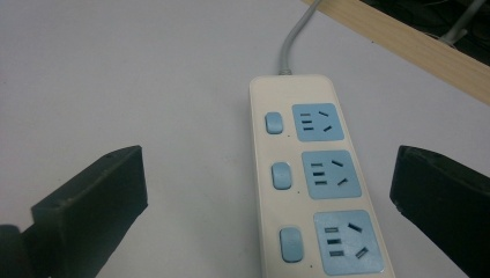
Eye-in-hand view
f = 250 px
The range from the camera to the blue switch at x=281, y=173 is 6 inches.
